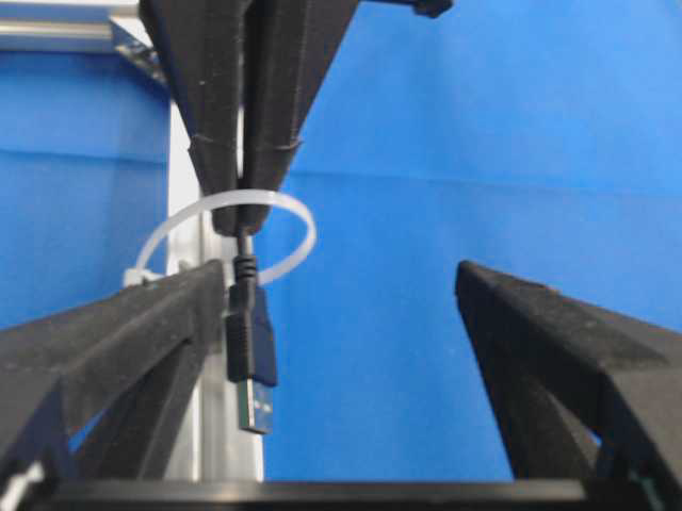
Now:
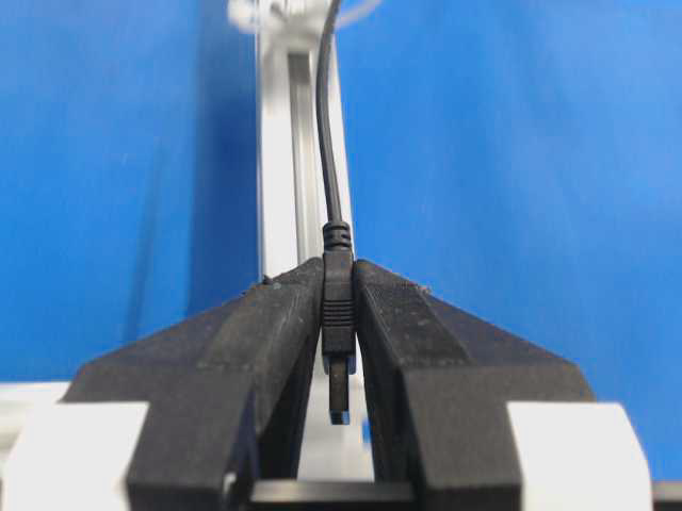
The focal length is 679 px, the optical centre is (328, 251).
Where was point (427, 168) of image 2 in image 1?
[377, 437]
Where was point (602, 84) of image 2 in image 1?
[577, 296]
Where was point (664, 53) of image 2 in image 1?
[643, 247]
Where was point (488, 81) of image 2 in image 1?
[445, 307]
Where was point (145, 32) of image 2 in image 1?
[44, 285]
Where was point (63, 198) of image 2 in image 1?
out of view
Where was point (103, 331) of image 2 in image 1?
out of view
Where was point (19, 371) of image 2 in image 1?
out of view
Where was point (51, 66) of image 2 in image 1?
out of view
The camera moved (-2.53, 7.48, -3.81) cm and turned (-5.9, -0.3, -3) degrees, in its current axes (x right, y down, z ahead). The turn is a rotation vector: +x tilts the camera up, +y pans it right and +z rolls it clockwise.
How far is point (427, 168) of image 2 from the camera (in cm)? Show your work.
Match in image 1: (377, 437)
Lens distortion: small
With the camera's turn undone = (377, 437) rotated by (5.9, 0.3, 3) degrees = (372, 366)
Parallax in y = 366 - 168 = 198 px
Pixels from centre = 366 - 251 = 115 px
Depth = (focal length · move down - pixels from centre · move ahead) / parallax = (679 · 7.48 - 115 · (-3.81)) / 198 = (5078.92 - (-438.15)) / 198 = 5517.07 / 198 = 27.9 cm
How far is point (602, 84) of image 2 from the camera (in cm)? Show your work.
Match in image 1: (577, 296)
Lens distortion: small
With the camera's turn undone = (577, 296) rotated by (5.9, 0.3, 3) degrees = (580, 239)
Parallax in y = 239 - 84 = 155 px
Pixels from centre = 239 - 251 = -12 px
Depth = (focal length · move down - pixels from centre · move ahead) / parallax = (679 · 7.48 - (-12) · (-3.81)) / 155 = (5078.92 - 45.72) / 155 = 5033.2 / 155 = 32.5 cm
